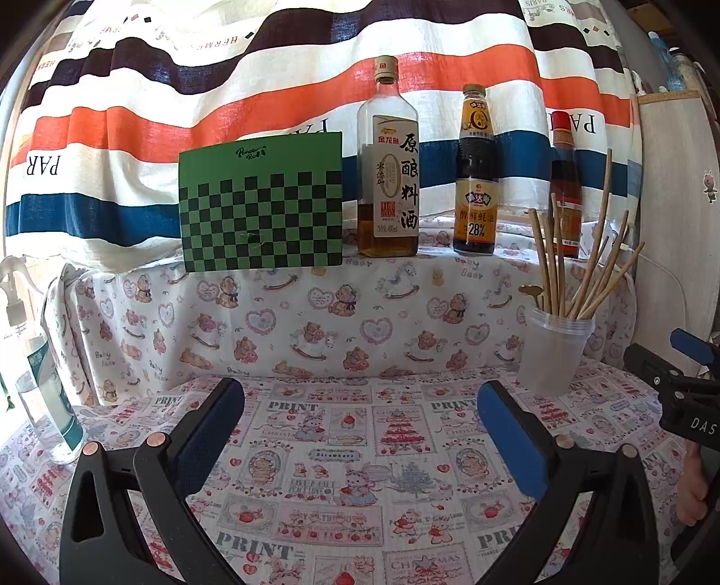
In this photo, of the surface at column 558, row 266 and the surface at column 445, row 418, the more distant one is the surface at column 445, row 418.
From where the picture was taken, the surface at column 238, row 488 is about 6 inches away.
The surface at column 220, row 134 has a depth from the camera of 11 inches.
